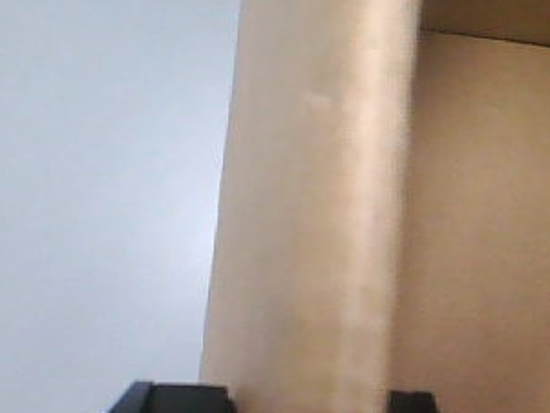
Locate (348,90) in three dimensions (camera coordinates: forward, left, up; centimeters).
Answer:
(9.3, -0.7, 1.2)

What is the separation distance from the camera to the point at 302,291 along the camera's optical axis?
89 millimetres

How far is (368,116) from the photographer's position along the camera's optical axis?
0.299 ft

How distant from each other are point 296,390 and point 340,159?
0.023 meters

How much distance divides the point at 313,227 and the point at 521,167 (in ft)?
0.853

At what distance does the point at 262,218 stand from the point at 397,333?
8.69 inches

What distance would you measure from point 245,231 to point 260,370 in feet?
0.128

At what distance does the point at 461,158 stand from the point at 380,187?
0.855 ft

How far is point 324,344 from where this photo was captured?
0.282 ft

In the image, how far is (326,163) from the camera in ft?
0.301

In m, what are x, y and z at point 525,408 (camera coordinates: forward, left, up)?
(0.326, -0.091, -0.073)

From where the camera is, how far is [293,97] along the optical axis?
4.22 inches

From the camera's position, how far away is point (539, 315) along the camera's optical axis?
328mm

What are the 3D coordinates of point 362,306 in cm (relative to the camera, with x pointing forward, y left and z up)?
(8.5, -0.8, -1.0)

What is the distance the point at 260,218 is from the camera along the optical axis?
120 mm

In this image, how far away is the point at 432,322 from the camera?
331mm

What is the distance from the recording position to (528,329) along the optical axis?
327 millimetres
